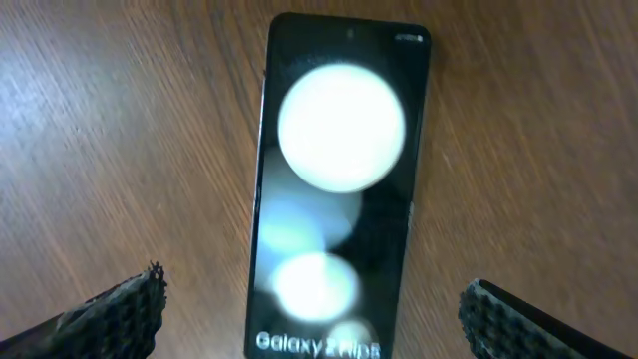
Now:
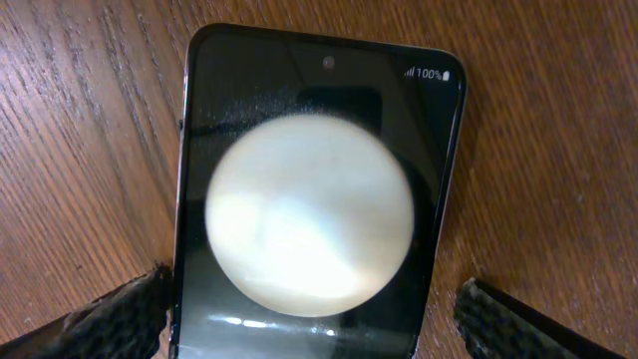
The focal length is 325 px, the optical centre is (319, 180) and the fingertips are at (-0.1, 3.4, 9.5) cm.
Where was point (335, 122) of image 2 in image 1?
[354, 65]
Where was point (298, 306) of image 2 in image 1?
[333, 184]
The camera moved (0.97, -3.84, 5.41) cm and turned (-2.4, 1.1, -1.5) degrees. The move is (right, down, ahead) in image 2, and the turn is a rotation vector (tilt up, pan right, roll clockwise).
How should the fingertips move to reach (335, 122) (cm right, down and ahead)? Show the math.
Same point in image 1: (354, 65)
Lens distortion: small
Without the rotation = (354, 65) rotated by (2.4, -1.1, 1.5) degrees = (351, 51)
Shift in y = 51 − 122 = -71 px
Pixels from centre = 51 − 180 = -129 px
Depth = (focal length × move down − pixels from centre × move ahead) / shift = (325 × (-3.84) − (-129) × 5.41) / (-71) = (-1248 − (-697.89)) / (-71) = -550.11 / (-71) = 7.7 cm
Right of the camera = (x − centre x) × depth / focal length = (335 − 319) × 7.7 / 325 = 0.4 cm
Down from the camera = (y − centre y) × depth / focal length = (122 − 180) × 7.7 / 325 = -1.4 cm
Offset = (right, down, depth) − fingertips = (0.4, -1.4, 7.7) − (-0.1, 3.4, 9.5) = (0.5, -4.8, -1.8) cm
Would the fingertips close on that exact spot? no
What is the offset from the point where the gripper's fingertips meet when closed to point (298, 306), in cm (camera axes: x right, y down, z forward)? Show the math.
Same point in image 1: (333, 184)
Lens distortion: small
Without the rotation = (333, 184) rotated by (2.4, -1.1, 1.5) degrees = (327, 171)
Shift in y = 171 − 306 = -135 px
Pixels from centre = 171 − 180 = -9 px
Depth = (focal length × move down − pixels from centre × move ahead) / shift = (325 × (-3.84) − (-9) × 5.41) / (-135) = (-1248 − (-48.69)) / (-135) = -1199.31 / (-135) = 8.9 cm
Right of the camera = (x − centre x) × depth / focal length = (298 − 319) × 8.9 / 325 = -0.6 cm
Down from the camera = (y − centre y) × depth / focal length = (306 − 180) × 8.9 / 325 = 3.5 cm
Offset = (right, down, depth) − fingertips = (-0.6, 3.5, 8.9) − (-0.1, 3.4, 9.5) = (-0.5, 0.1, -0.6) cm
Would the fingertips close on that exact spot? yes
